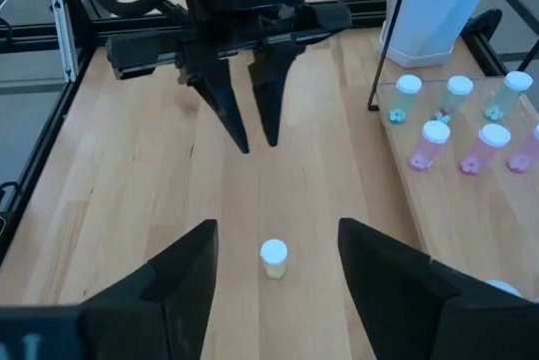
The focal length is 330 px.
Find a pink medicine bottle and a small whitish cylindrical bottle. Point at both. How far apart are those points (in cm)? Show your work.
Pink medicine bottle: at (436, 130), depth ≈ 34.2 cm
Small whitish cylindrical bottle: at (518, 80), depth ≈ 37.6 cm
Difference across the image ≈ 13.3 cm
Depth difference = 37.6 − 34.2 = 3.4 cm
Distance = √(difference across the image² + depth difference²) = √(13.3² + 3.4²) = 13.7 cm
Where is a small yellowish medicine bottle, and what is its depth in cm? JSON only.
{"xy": [273, 253], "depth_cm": 32.6}
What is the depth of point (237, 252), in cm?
39.6
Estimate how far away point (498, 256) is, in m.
0.322
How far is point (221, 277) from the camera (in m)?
0.380
